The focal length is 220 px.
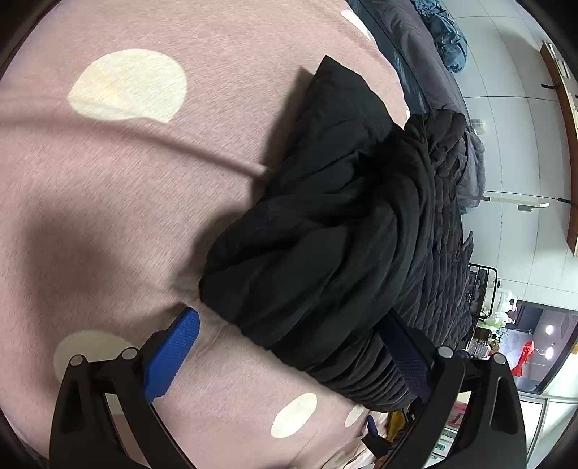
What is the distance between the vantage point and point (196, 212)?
0.099 meters

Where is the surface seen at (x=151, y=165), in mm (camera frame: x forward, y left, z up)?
(82, 62, 34)

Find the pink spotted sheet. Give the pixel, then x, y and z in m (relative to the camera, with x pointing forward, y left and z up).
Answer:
[108, 180], at (0.070, 0.078, 0.027)

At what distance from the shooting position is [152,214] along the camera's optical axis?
85 mm

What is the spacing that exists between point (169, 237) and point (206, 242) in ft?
0.063

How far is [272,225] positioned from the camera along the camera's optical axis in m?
0.096

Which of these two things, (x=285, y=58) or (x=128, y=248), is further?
(x=285, y=58)

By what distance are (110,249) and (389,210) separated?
0.130 m

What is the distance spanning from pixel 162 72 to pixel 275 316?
0.133 m

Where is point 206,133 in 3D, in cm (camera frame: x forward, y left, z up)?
(9.6, 4.1, 5.4)

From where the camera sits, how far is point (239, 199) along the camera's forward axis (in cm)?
11.2

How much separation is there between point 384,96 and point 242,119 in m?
0.222

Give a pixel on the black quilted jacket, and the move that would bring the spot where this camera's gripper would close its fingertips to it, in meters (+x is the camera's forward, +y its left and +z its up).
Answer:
(325,235), offset (-0.038, -0.016, 0.037)

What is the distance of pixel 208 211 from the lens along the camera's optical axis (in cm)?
10.3

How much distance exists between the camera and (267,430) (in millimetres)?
148

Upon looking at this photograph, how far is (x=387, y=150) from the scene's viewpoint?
0.434 ft

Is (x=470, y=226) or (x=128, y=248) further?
(x=470, y=226)

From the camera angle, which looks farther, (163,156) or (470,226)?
(470,226)

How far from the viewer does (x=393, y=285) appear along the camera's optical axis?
9.9 cm
